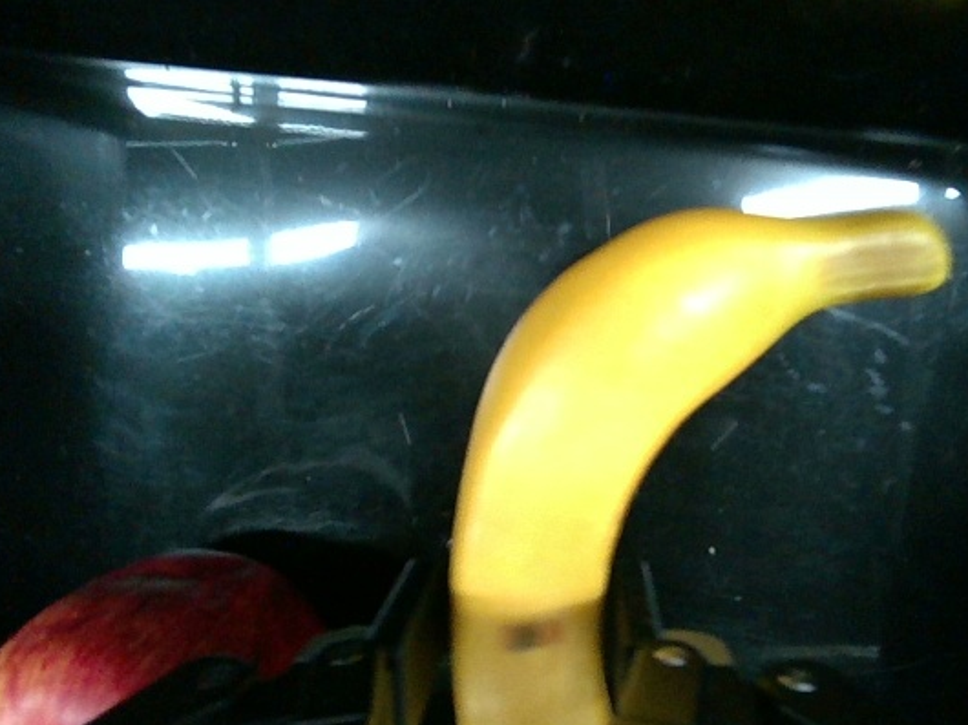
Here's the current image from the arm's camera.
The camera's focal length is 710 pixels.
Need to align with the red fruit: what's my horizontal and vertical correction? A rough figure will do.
left by 67 millimeters and up by 16 millimeters
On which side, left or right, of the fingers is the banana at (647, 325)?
right
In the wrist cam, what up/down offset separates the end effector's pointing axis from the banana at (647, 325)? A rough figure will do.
up by 71 millimeters
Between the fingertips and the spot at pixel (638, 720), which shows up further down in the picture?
the spot at pixel (638, 720)
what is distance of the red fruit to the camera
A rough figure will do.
133 millimeters
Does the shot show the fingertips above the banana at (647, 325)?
no
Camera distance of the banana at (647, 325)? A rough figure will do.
125 millimeters
